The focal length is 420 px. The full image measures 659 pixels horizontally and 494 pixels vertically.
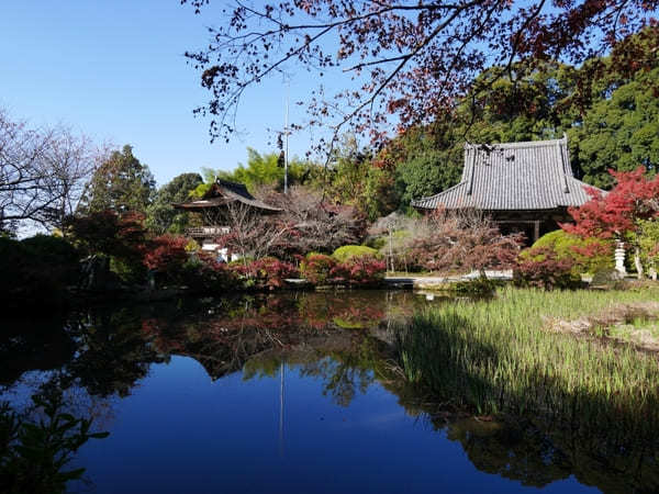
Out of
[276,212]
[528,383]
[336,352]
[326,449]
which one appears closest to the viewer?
[326,449]

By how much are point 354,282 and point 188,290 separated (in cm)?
481

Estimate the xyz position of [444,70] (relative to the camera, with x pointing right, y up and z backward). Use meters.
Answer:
(1.15, 1.77, -4.26)

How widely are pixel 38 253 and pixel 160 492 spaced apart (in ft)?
23.3

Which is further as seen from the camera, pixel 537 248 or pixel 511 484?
pixel 537 248

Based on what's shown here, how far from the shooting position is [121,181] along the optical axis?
19.6 meters

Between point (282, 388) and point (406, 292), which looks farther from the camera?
point (406, 292)

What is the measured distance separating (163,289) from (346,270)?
5.20 metres

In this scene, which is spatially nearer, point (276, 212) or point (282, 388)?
point (282, 388)

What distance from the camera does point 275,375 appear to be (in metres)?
4.43

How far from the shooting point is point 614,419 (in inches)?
112

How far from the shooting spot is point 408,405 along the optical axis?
3.61 meters

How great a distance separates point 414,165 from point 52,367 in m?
20.9

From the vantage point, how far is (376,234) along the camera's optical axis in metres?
18.4

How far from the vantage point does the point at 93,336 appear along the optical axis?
596cm

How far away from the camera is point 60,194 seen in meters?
11.7

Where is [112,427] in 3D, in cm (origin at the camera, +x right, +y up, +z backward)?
(-163, -136, -319)

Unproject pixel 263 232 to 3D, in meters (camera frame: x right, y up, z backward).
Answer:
(-2.38, 0.53, -15.21)

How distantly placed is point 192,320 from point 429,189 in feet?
58.3

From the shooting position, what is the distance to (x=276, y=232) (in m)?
14.7

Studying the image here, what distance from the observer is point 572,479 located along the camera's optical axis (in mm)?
2422

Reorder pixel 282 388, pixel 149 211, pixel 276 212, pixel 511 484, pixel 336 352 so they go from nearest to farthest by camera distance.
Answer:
pixel 511 484 → pixel 282 388 → pixel 336 352 → pixel 276 212 → pixel 149 211

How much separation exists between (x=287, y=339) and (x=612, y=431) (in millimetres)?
4016
